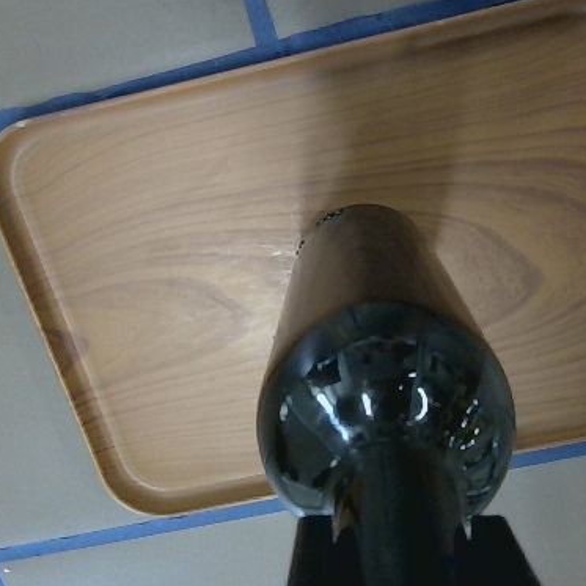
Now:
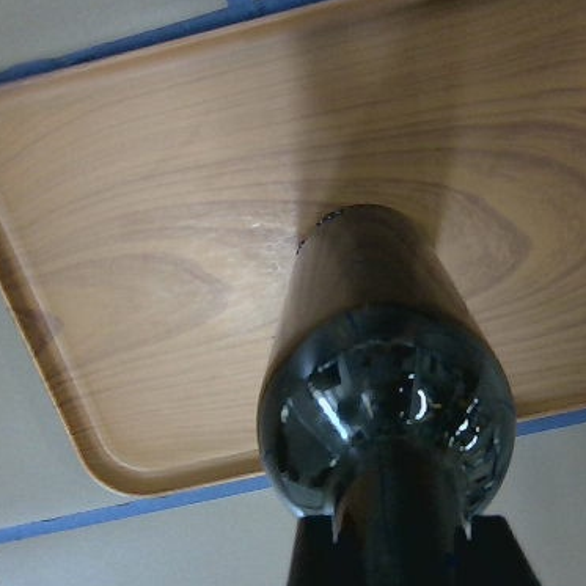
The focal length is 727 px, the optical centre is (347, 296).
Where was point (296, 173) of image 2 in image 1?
[315, 204]
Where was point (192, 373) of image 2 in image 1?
[211, 395]
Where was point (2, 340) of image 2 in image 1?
[30, 359]
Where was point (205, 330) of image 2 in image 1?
[224, 354]
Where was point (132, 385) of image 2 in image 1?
[153, 406]
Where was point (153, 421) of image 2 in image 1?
[171, 442]
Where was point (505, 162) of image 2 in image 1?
[517, 197]
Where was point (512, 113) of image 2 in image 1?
[525, 151]
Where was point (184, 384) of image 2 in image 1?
[203, 405]
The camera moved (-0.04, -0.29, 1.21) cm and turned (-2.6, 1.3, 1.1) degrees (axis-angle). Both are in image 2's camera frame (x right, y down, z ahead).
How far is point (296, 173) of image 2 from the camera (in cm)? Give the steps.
In image 1: (315, 204)
Lens distortion: small
Corrected for the turn = (315, 204) rotated by (2.6, -1.3, -1.1) degrees = (296, 171)
Shift in y = 171 - 173 = -2 px, too small to triangulate
Depth ≈ 33.3 cm
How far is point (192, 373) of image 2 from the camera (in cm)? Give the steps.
In image 1: (211, 395)
Lens distortion: small
Corrected for the turn = (211, 395) rotated by (2.6, -1.3, -1.1) degrees = (196, 365)
Shift in y = 365 - 373 = -8 px, too small to triangulate
Depth ≈ 37.6 cm
